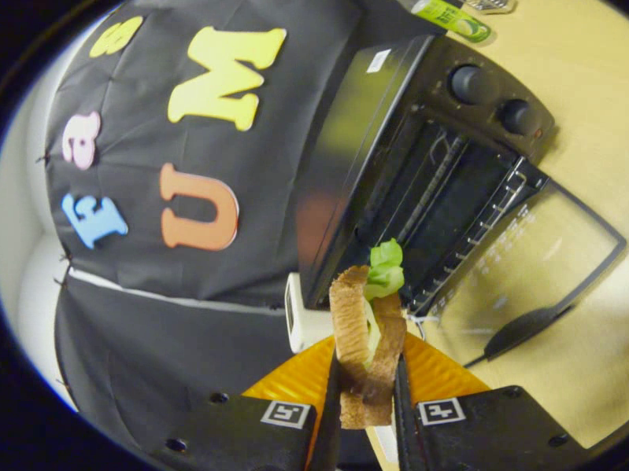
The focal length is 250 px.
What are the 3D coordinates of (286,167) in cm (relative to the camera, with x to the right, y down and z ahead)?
(-8.5, -21.9, 70.0)

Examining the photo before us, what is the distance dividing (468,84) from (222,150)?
2.205 ft

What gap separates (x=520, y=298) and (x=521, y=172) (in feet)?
0.545

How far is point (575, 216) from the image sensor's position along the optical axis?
0.149m

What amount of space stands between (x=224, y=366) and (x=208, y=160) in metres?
0.815

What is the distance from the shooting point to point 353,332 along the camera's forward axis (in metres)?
0.112

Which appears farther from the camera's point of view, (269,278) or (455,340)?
(269,278)

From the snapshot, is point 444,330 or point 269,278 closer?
point 444,330

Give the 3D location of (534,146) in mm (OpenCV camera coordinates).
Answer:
(227, -113, 175)

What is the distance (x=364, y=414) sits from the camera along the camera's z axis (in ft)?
0.292

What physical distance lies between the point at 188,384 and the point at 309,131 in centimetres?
107.9

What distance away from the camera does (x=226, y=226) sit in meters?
0.791

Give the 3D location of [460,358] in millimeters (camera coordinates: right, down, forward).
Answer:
(196, 204, 274)

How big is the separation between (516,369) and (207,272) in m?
0.936

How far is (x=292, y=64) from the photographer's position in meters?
0.526

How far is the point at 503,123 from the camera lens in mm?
158

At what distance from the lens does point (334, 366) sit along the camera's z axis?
0.102 meters

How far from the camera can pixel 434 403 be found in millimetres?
57

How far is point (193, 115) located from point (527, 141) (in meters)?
0.778

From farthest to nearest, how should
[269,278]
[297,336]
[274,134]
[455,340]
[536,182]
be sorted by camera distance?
1. [269,278]
2. [274,134]
3. [297,336]
4. [455,340]
5. [536,182]

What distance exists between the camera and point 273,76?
547 mm

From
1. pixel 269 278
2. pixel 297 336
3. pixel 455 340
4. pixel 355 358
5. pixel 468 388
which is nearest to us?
pixel 468 388

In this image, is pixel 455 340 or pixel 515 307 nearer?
pixel 515 307
